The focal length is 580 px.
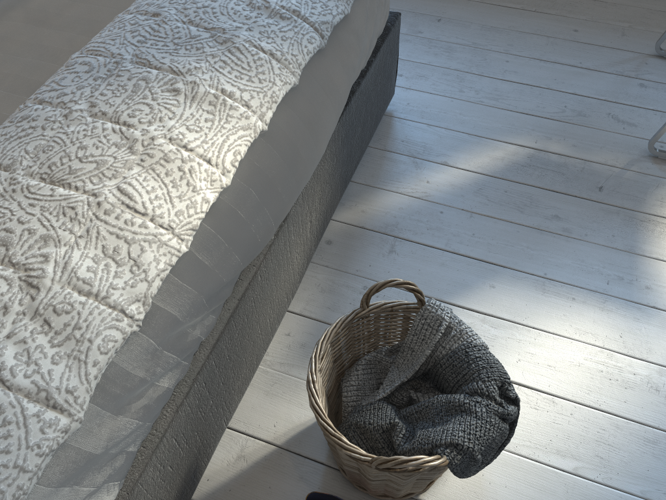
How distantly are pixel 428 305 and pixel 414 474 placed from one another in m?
0.29

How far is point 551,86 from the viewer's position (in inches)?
76.0

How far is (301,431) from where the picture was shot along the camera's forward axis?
1.22 m

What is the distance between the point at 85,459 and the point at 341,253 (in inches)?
35.6

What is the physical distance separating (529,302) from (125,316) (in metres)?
1.00

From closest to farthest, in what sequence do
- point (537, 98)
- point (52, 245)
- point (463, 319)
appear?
1. point (52, 245)
2. point (463, 319)
3. point (537, 98)

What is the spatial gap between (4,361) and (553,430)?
1037 mm

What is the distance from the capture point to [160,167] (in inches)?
34.6

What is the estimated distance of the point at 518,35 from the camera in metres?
2.12

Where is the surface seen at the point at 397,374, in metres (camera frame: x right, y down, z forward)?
(0.12, 0.21, 1.08)

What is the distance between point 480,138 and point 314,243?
2.27ft

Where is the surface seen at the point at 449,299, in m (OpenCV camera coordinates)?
(0.29, 0.10, 1.42)

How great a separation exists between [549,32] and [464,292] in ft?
4.09

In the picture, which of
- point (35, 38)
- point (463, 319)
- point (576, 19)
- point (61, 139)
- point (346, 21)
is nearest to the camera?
point (61, 139)

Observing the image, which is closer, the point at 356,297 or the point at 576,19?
the point at 356,297

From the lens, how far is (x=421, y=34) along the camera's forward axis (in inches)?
84.1

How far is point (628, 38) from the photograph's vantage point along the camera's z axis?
6.89 feet

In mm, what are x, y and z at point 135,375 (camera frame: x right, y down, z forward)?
(-270, 157, 788)

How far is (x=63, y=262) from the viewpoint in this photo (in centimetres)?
76

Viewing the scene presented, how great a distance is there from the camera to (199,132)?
0.93 m

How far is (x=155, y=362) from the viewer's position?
82 centimetres

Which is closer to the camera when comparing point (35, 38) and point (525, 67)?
point (35, 38)

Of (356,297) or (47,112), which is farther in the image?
(356,297)
